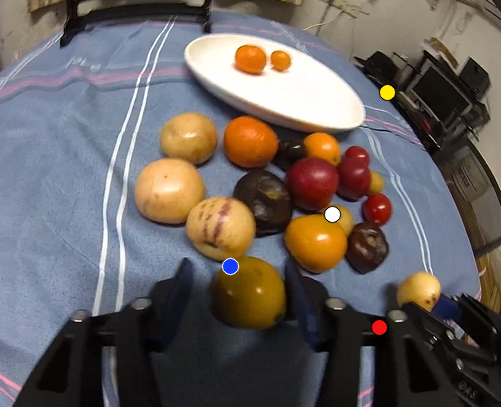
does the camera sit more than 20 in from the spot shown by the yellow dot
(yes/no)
Yes.
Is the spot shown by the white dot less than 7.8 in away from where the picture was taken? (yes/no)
Yes.
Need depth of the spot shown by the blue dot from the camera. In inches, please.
4.3 in.
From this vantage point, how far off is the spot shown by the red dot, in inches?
2.6 in.
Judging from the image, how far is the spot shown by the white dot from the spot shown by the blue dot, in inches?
3.6 in.
